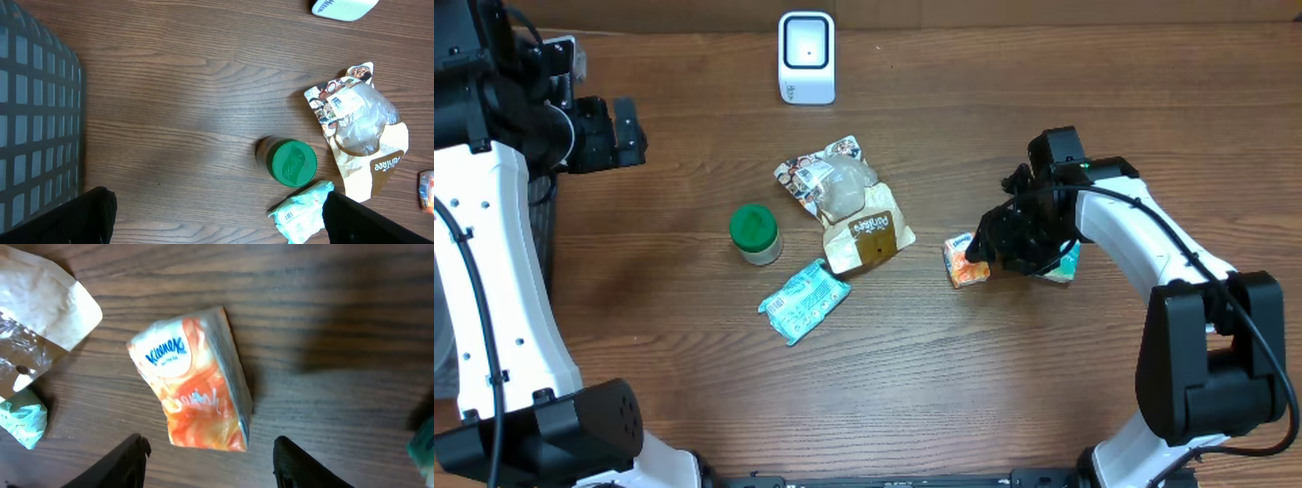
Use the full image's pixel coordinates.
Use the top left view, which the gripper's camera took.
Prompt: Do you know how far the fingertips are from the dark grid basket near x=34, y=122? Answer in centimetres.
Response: approx. 21.4 centimetres

